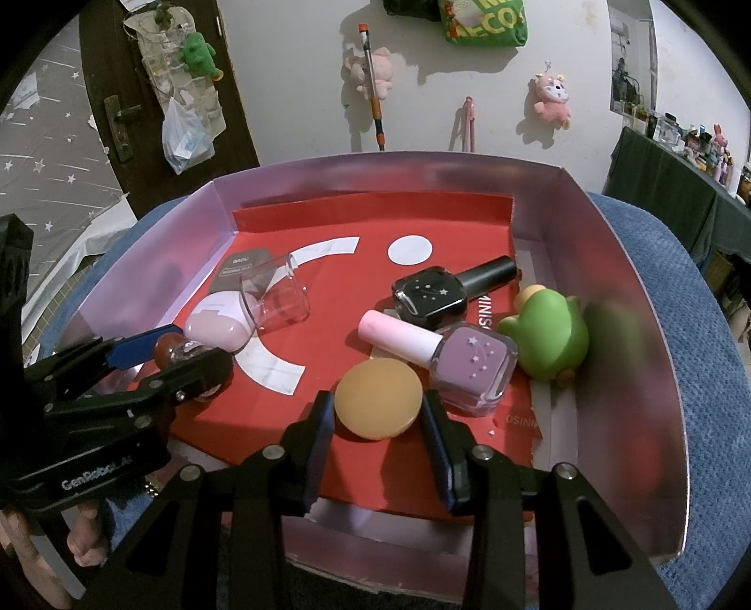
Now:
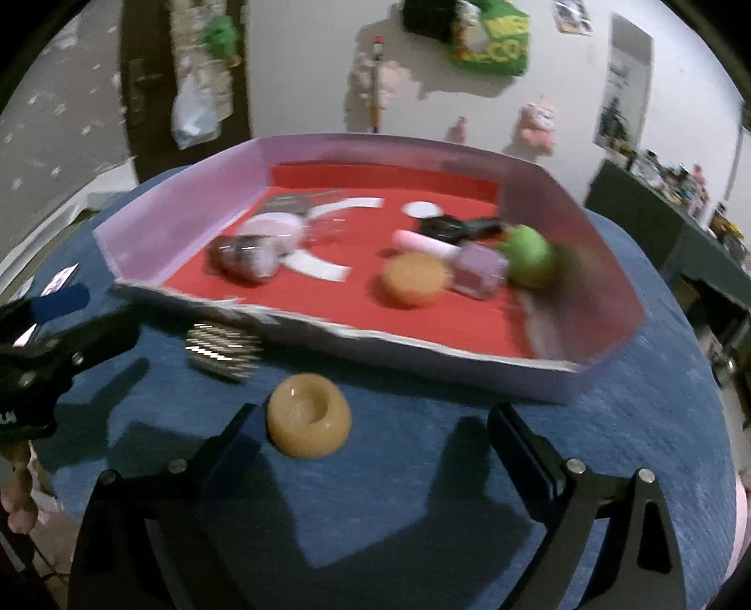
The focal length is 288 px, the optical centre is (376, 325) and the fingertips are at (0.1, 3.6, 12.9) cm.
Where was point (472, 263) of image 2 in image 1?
[456, 375]
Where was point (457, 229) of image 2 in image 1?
[443, 297]
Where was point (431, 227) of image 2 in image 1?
[408, 297]
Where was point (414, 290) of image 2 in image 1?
[369, 433]
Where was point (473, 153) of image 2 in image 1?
[473, 160]
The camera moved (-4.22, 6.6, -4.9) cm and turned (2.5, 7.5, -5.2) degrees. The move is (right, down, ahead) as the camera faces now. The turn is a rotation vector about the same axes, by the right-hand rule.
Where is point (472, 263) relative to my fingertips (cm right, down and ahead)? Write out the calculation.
In image 1: (456, 375)
Lens distortion: small
Without the rotation = (456, 375) rotated by (-2.5, -7.5, 5.2) degrees = (412, 392)
Disparity in y = 392 - 263 = 129 px
Pixels from centre = 392 - 325 = 67 px
Depth = (focal length * move down - pixels from centre * move ahead) / disparity = (288 * 6.6 - 67 * (-4.9)) / 129 = (1900.8 - (-328.3)) / 129 = 2229.1 / 129 = 17.3 cm
Right of the camera ≈ 6.1 cm
Down from the camera ≈ -3.9 cm
Offset = (right, down, depth) - fingertips = (6.1, -3.9, 17.3) - (0.1, 3.6, 12.9) = (6.0, -7.5, 4.4) cm
Would the fingertips close on that exact spot? no
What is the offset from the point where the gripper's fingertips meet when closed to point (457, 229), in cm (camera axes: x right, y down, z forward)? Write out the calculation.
In image 1: (443, 297)
Lens distortion: too large to triangulate
Depth ≈ 20.1 cm
Right of the camera ≈ 6.1 cm
Down from the camera ≈ -7.2 cm
Offset = (right, down, depth) - fingertips = (6.1, -7.2, 20.1) - (0.1, 3.6, 12.9) = (6.0, -10.8, 7.2) cm
Would the fingertips close on that exact spot? no
